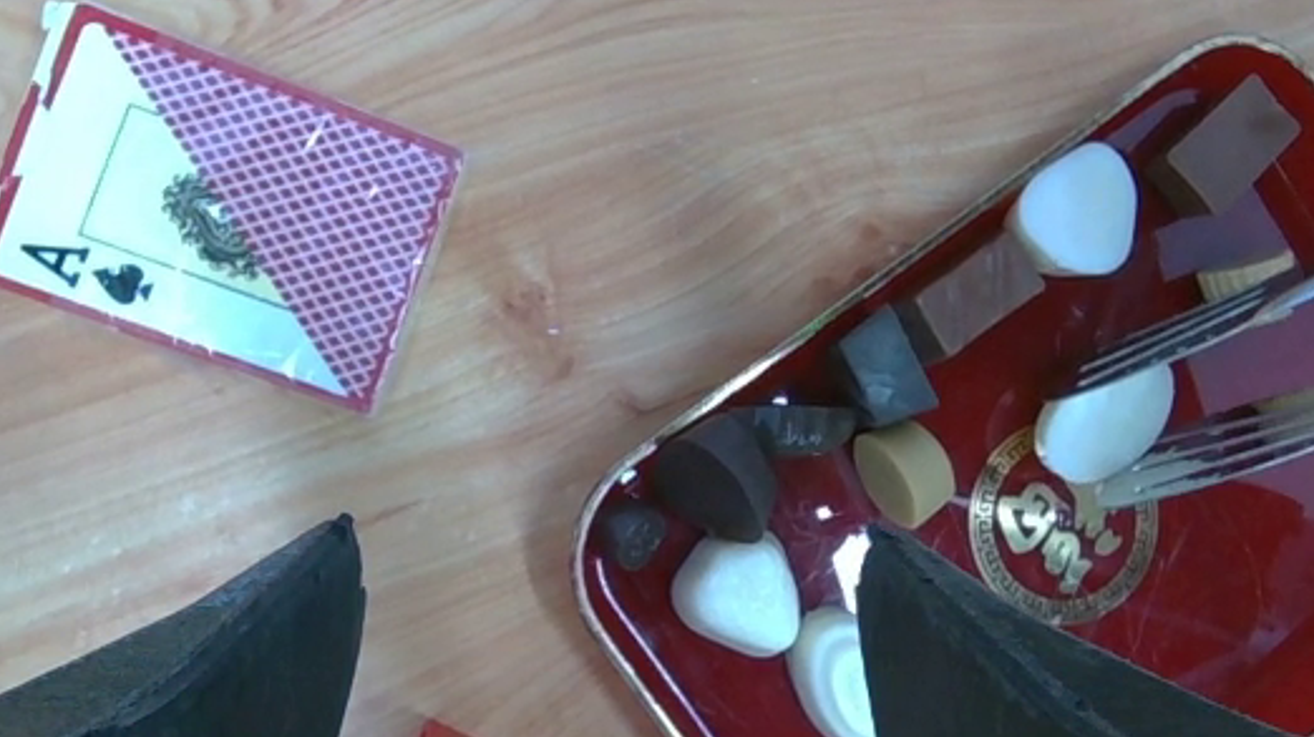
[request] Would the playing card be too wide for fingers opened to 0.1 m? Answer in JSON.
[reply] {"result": false}
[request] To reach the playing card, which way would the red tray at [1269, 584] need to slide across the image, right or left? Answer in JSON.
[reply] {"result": "left"}
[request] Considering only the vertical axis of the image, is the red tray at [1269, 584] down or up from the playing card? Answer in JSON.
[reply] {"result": "down"}
